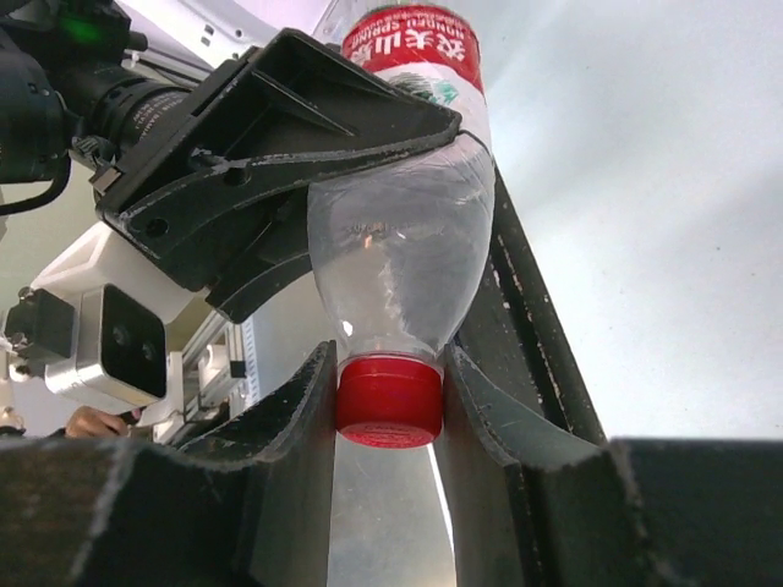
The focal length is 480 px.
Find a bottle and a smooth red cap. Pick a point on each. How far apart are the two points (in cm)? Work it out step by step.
Bottle: at (398, 231), depth: about 14.8 cm
Smooth red cap: at (389, 396), depth: about 12.6 cm
Difference across the image: about 4.6 cm
Depth difference = 14.8 - 12.6 = 2.2 cm
Distance = sqrt(difference across the image^2 + depth difference^2) = sqrt(4.6^2 + 2.2^2) = 5.1 cm
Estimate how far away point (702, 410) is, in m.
0.269
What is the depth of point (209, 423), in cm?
91.6
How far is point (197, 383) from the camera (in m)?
0.954
